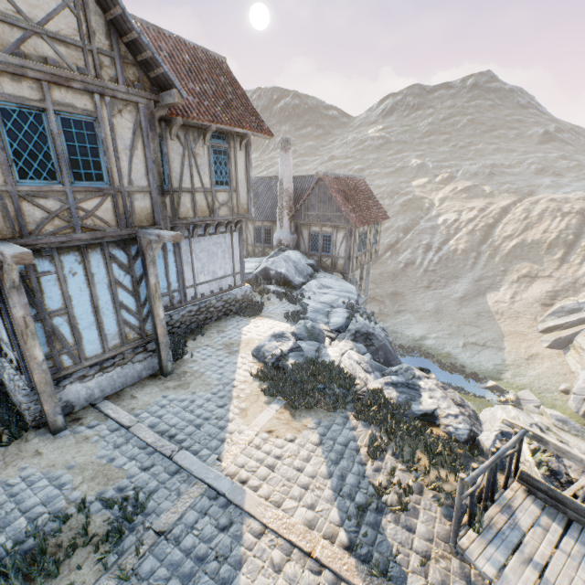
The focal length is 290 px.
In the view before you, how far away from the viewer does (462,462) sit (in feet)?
18.4

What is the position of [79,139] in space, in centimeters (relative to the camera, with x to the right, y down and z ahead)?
(-431, -310, 593)

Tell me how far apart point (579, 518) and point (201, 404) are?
6985mm

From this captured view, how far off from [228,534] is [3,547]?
314cm

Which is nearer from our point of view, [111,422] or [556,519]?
[556,519]

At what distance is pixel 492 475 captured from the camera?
407 cm

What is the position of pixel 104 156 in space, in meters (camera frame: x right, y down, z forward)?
(-4.07, -2.94, 6.34)

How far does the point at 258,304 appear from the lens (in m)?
13.2

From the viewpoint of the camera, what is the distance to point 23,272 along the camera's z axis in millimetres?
5777

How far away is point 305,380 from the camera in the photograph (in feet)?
25.0

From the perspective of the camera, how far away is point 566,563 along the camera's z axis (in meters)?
3.49

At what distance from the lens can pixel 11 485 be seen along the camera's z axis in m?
5.23

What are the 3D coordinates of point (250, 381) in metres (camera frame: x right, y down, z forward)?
(-1.16, 2.48, 8.12)

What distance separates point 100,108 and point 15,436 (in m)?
7.15

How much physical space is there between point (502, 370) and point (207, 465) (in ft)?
89.3

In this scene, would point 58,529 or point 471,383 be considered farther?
point 471,383

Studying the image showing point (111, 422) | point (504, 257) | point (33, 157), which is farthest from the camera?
point (504, 257)

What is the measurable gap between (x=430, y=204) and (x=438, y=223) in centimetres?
835

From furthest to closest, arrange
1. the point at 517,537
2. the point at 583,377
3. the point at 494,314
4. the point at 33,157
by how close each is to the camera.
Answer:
the point at 494,314 → the point at 583,377 → the point at 33,157 → the point at 517,537

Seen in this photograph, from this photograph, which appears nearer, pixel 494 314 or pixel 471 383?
pixel 471 383

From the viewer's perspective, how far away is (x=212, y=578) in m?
4.00

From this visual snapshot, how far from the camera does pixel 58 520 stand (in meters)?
4.54

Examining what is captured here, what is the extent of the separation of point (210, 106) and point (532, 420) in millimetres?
12058
